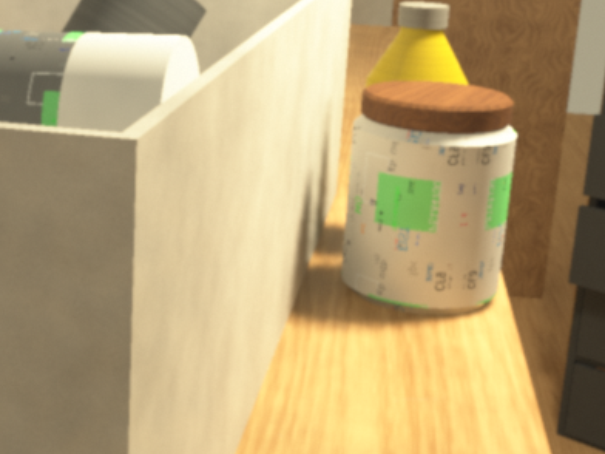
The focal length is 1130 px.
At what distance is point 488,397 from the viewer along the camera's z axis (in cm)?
54.6

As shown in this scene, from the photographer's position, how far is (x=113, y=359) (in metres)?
0.275

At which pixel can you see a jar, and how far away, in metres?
(428, 196), 0.618 metres

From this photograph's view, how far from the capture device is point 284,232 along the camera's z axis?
0.568 metres

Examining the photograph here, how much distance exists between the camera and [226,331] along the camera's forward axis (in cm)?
41.6

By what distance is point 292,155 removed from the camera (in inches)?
22.35

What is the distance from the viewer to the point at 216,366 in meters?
0.403

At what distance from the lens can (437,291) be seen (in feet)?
2.079

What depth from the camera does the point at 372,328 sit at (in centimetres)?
61.8
